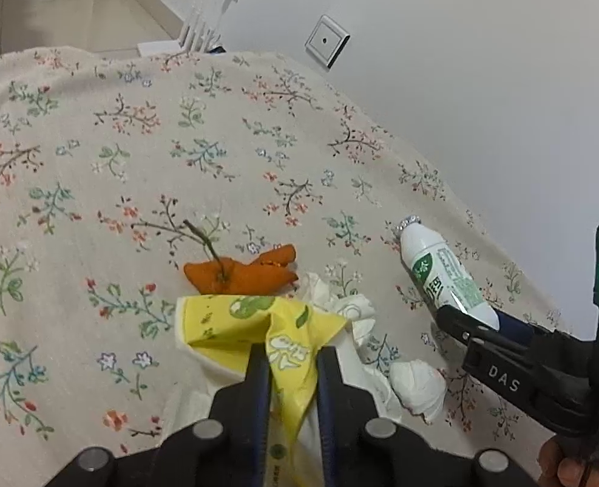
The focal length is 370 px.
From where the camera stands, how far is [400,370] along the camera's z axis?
0.219 m

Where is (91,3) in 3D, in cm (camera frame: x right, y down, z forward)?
(-83.6, -99.8, 112.1)

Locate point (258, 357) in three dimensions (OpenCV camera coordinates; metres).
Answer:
(-0.012, 0.033, 0.104)

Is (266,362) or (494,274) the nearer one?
(266,362)

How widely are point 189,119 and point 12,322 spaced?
0.708ft

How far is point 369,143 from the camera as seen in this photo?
1.176 ft

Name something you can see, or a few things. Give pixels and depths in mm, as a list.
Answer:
- orange peel [241,275]: 209 mm
- floral tablecloth [5,248]: 161 mm
- yellow snack bag [247,323]: 122 mm

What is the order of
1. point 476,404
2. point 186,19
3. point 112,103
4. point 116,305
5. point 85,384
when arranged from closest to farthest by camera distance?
point 85,384 < point 116,305 < point 476,404 < point 112,103 < point 186,19

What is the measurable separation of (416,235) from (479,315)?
78 mm

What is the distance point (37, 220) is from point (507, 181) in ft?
1.941

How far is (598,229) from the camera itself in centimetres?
13.8

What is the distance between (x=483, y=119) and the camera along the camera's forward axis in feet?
1.701

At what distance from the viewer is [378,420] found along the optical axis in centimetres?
7.5

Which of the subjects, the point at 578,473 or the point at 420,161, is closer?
the point at 578,473

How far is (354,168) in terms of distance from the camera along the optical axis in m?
0.351

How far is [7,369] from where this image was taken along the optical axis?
5.06 inches

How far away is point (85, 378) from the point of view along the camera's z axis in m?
0.146

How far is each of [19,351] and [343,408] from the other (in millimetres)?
155
